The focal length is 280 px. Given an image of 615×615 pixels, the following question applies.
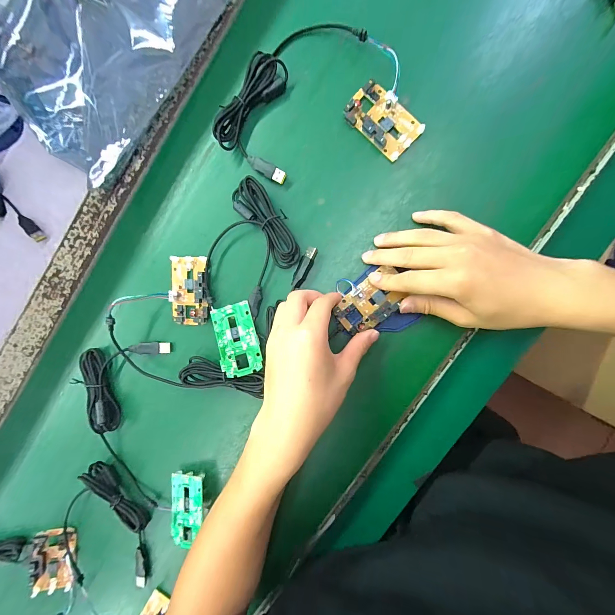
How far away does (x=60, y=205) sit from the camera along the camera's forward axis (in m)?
0.363

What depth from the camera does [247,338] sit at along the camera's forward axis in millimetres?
310

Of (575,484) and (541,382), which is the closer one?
(575,484)

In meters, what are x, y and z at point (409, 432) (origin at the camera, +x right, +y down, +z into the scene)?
(0.112, 0.137, 0.310)

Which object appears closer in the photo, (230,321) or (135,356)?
(230,321)

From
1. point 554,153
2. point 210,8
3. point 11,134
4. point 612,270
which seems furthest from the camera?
point 11,134

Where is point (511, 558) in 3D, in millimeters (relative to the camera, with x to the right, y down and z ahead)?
(153, 188, 212)

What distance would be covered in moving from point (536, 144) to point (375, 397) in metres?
0.321

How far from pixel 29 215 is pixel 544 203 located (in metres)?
0.602

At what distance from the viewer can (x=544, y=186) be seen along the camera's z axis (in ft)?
0.945

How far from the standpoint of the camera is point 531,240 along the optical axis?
27.8cm

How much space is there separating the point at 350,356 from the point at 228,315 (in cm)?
14.4

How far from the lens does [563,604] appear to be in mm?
169

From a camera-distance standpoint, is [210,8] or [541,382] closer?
[210,8]

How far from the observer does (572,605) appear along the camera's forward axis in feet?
0.544

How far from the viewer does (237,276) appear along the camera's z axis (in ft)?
1.093

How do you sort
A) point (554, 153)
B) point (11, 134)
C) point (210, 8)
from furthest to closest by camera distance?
point (11, 134), point (210, 8), point (554, 153)

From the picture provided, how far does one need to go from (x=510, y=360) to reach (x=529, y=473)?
4.06 inches

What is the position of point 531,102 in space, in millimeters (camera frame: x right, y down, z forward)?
(240, -220, 305)

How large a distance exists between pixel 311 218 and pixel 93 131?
0.899ft

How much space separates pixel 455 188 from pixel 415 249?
0.111m

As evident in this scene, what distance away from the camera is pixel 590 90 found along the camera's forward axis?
0.282 meters

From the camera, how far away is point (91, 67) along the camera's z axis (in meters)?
0.312
